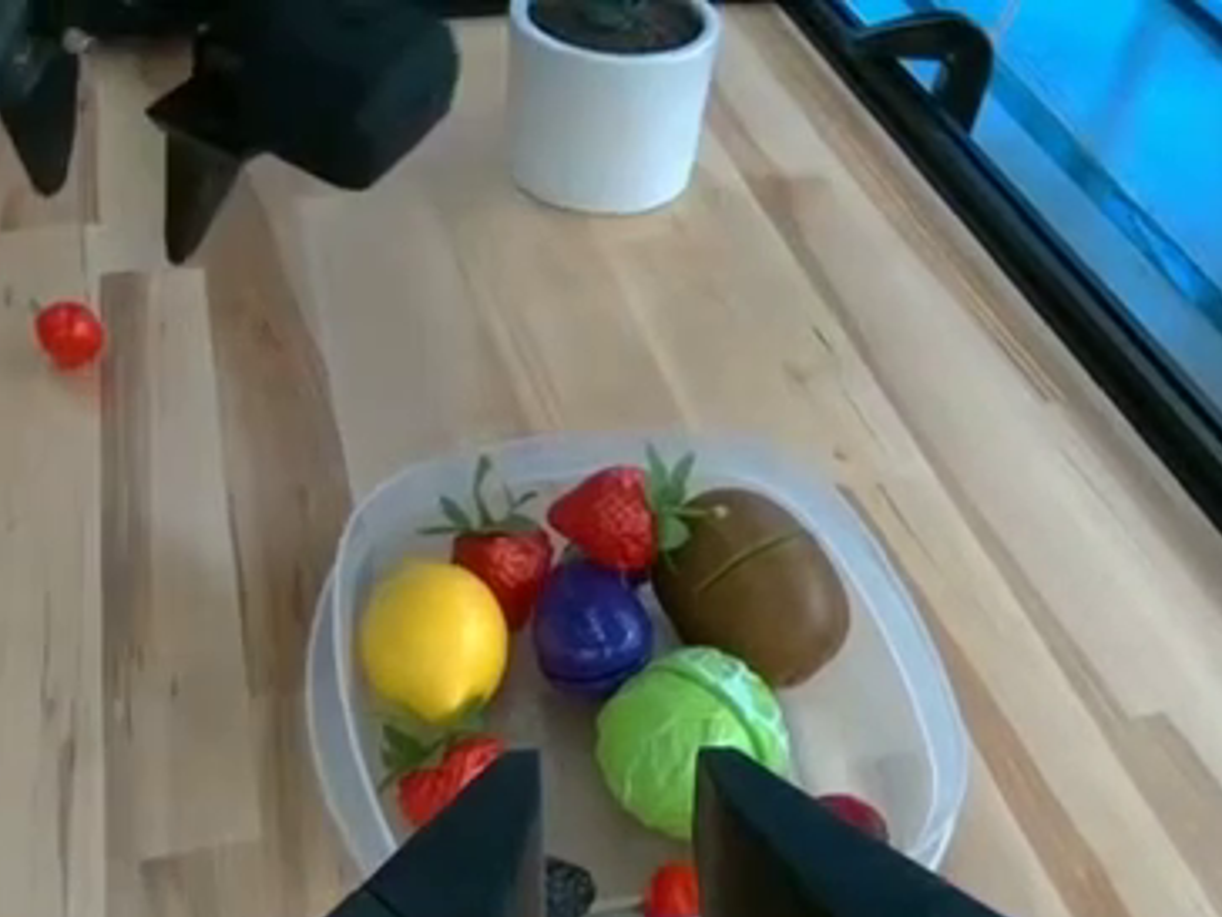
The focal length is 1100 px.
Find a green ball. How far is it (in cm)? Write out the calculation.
Pixel: (693, 703)
Edges: (609, 787), (769, 689)
Size in the image = sqrt((769 - 609)^2 + (787 - 689)^2) = 188 px
Real size ≈ 5.1 cm
Depth = focal length * real size / size in the image = 1100 * 5.1 / 188 = 29.8 cm
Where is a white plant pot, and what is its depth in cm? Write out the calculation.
Pixel: (602, 105)
Edges: (508, 107), (703, 107)
Size in the image = 703 - 508 = 195 px
Real size ≈ 9.0 cm
Depth = focal length * real size / size in the image = 1100 * 9.0 / 195 = 50.8 cm
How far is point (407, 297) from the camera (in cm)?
47.4
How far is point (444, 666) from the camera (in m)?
0.308
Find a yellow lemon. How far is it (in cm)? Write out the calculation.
Pixel: (431, 616)
Edges: (433, 562), (433, 720)
Size in the image = 720 - 562 = 158 px
Real size ≈ 4.6 cm
Depth = focal length * real size / size in the image = 1100 * 4.6 / 158 = 32.0 cm
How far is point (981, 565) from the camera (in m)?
0.398
